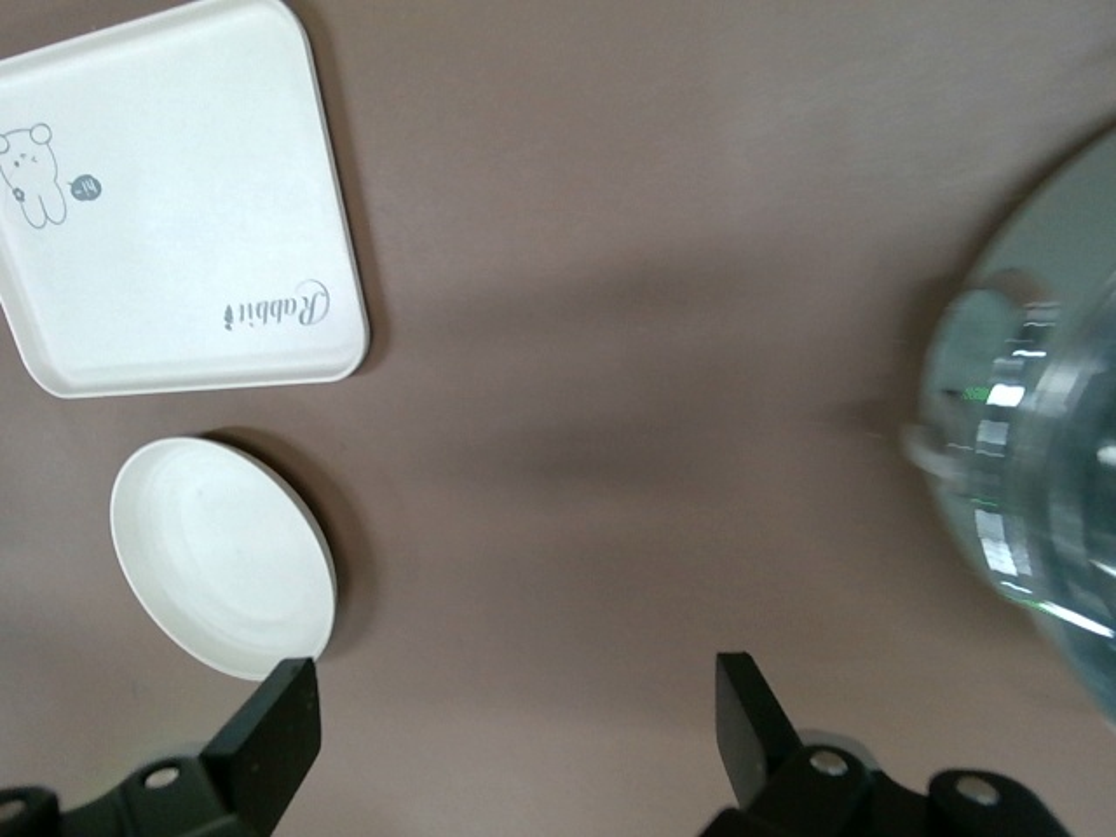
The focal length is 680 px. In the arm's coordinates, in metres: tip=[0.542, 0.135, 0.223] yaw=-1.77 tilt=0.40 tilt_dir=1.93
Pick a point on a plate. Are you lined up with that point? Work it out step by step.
Plate: pixel (222, 550)
Going straight down, the gripper lands at: (679, 403)
Offset right in the picture: about -0.341 m
Offset up in the picture: about -0.146 m
Picture right, in the arm's axes = (cos(yaw), sin(yaw)) = (cos(-1.77), sin(-1.77)) = (-0.198, -0.980)
Picture up, in the arm's axes = (-sin(yaw), cos(yaw)) = (0.980, -0.198)
Move = offset right * picture right + offset up * picture up = -0.341 * (-0.198, -0.980) + (-0.146) * (0.980, -0.198) = (-0.076, 0.363) m
New position = tip + move = (0.542, 0.135) + (-0.076, 0.363) = (0.466, 0.498) m
Length of the move = sqrt((-0.076)^2 + 0.363^2) = 0.371 m
Lined up (within 0.02 m)? 0.371 >= 0.02, so no
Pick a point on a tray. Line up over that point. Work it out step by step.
Tray: pixel (176, 253)
Going straight down, the gripper lands at: (679, 403)
Offset right in the picture: about -0.331 m
Offset up in the picture: about 0.075 m
Picture right, in the arm's axes = (cos(yaw), sin(yaw)) = (cos(-1.77), sin(-1.77)) = (-0.198, -0.980)
Picture up, in the arm's axes = (-sin(yaw), cos(yaw)) = (0.980, -0.198)
Move = offset right * picture right + offset up * picture up = -0.331 * (-0.198, -0.980) + 0.075 * (0.980, -0.198) = (0.139, 0.310) m
New position = tip + move = (0.542, 0.135) + (0.139, 0.310) = (0.681, 0.445) m
Length of the move = sqrt(0.139^2 + 0.310^2) = 0.340 m
Lined up before the move (within 0.02 m)? 0.340 >= 0.02, so no
